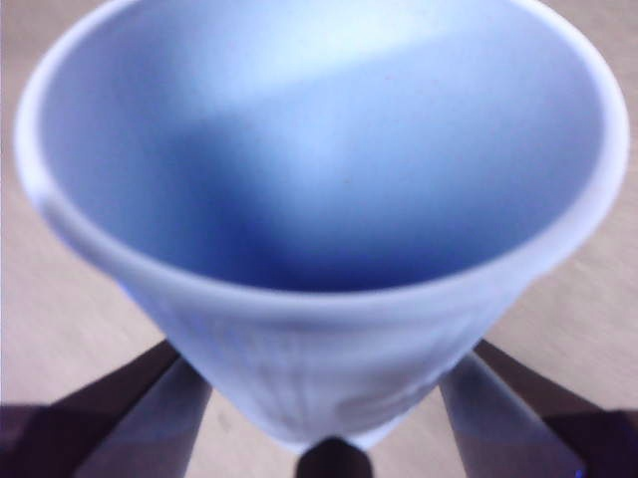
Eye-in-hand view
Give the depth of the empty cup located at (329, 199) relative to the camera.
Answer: Roughly 13.0 centimeters.
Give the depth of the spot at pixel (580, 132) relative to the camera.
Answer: Roughly 7.0 centimeters.
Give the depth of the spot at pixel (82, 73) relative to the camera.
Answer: Roughly 7.2 centimeters.
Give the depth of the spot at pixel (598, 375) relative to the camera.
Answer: Roughly 33.9 centimeters.
